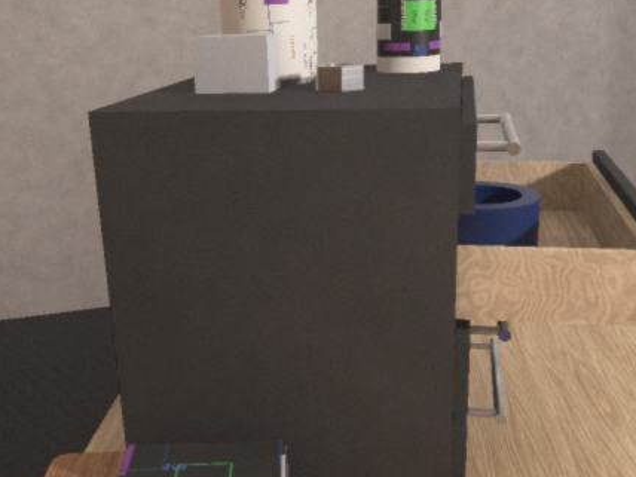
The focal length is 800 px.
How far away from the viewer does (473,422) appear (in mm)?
804

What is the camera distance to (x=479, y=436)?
780mm

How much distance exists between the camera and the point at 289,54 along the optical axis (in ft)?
2.36

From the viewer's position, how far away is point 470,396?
2.813ft

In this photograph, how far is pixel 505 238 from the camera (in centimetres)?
73.0

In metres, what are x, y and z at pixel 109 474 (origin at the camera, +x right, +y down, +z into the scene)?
(-0.191, 0.216, 0.721)

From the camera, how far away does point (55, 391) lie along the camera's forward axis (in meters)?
2.64

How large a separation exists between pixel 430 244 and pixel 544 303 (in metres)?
0.10

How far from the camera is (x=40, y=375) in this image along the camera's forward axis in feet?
9.04

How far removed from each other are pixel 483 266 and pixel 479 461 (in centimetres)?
23.2

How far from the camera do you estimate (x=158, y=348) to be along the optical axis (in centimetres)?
64.6

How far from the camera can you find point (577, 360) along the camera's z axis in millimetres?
934

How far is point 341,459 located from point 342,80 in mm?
309

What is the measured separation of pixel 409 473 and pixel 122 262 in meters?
0.28

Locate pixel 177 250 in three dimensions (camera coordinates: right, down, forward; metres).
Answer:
(-0.109, 0.009, 0.617)

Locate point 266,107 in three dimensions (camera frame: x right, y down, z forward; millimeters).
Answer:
(-38, -96, 589)
